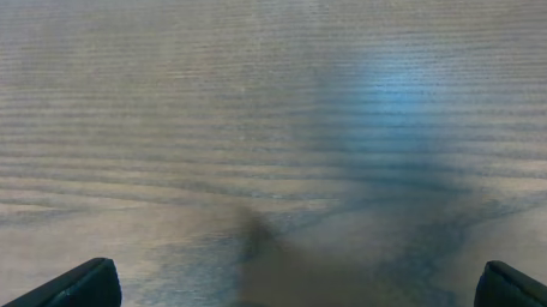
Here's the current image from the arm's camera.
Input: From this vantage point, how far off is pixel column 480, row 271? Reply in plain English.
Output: Pixel column 480, row 271 is at a depth of 16.1 cm.
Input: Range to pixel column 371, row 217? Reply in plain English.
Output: The range from the camera to pixel column 371, row 217 is 17.8 cm.
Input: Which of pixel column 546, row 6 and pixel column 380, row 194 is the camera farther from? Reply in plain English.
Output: From the camera's viewpoint, the farther of pixel column 546, row 6 and pixel column 380, row 194 is pixel column 546, row 6.
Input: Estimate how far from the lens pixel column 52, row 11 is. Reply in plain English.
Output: The distance from the camera to pixel column 52, row 11 is 26.9 cm.
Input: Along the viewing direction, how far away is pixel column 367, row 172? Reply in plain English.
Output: The scene depth at pixel column 367, row 172 is 18.8 cm.
